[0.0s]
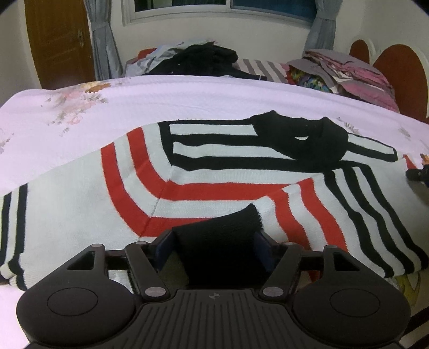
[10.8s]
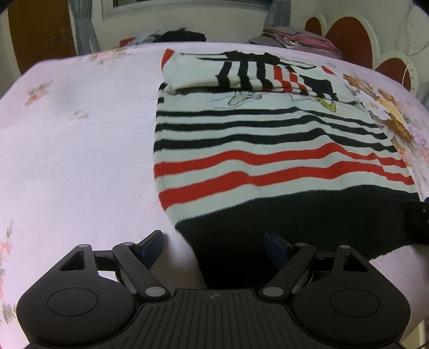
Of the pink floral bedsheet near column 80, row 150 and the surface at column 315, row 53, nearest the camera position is the pink floral bedsheet near column 80, row 150.
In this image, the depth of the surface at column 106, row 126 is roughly 25.2 cm.
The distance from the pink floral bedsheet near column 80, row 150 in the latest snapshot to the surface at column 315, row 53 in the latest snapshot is 131.6 cm.
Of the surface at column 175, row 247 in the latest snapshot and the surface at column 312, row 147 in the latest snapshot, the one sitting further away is the surface at column 312, row 147 in the latest snapshot.
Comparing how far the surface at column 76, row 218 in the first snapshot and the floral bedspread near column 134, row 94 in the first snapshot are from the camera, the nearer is the surface at column 76, row 218 in the first snapshot.
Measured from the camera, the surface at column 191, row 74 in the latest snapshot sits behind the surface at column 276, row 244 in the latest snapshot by 21.5 cm.
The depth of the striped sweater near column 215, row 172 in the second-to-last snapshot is 21.1 cm.
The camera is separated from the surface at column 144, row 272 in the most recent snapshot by 7.4 cm.
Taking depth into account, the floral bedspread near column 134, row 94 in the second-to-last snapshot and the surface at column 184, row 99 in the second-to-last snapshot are 10.9 cm apart.
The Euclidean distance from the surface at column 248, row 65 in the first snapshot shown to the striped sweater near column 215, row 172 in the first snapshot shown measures 143.2 cm.
